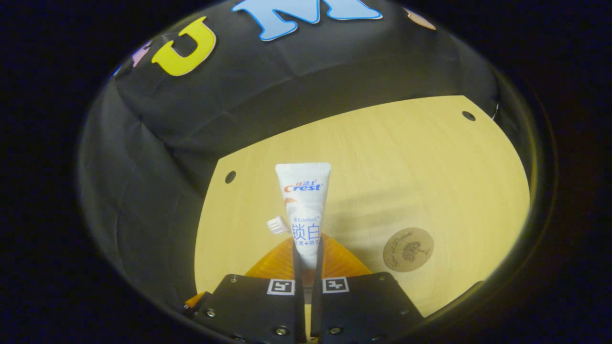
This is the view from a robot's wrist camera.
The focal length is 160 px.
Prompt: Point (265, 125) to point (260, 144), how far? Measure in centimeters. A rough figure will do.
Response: 9 centimeters

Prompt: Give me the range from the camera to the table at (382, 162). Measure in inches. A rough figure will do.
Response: 12 inches

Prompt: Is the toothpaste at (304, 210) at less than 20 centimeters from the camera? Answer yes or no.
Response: yes

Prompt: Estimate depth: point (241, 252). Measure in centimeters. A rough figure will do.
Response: 34 centimeters

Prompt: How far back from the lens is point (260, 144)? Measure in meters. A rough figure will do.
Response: 0.59 meters

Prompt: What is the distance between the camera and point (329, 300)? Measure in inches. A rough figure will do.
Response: 2 inches

